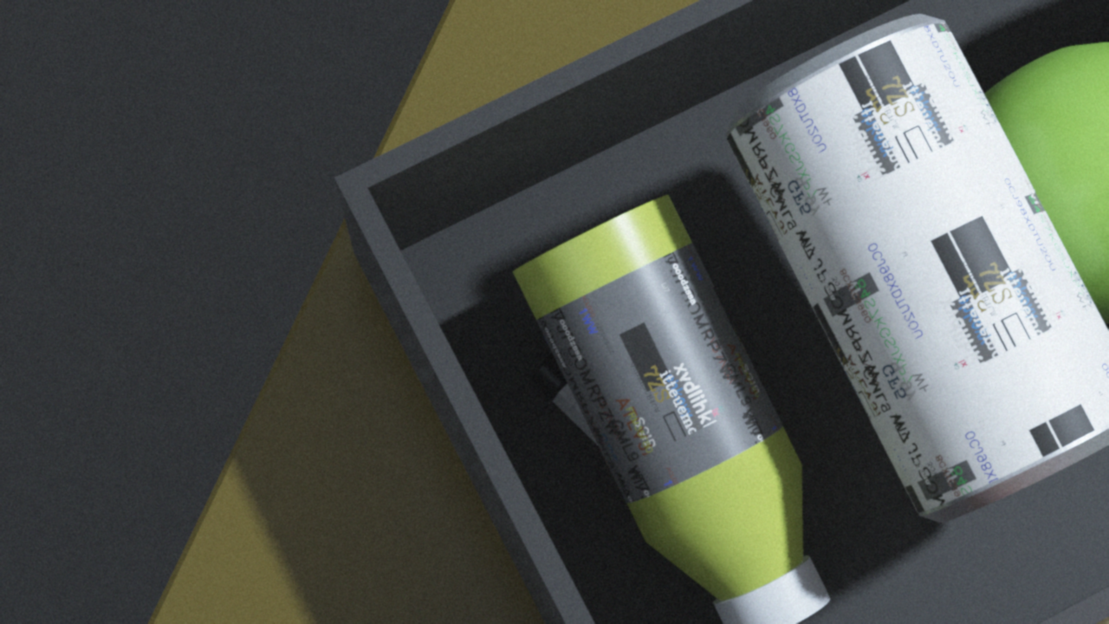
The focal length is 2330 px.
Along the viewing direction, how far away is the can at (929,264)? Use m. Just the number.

0.590

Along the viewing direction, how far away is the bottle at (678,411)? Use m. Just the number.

0.631

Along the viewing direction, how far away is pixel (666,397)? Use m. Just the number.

0.631

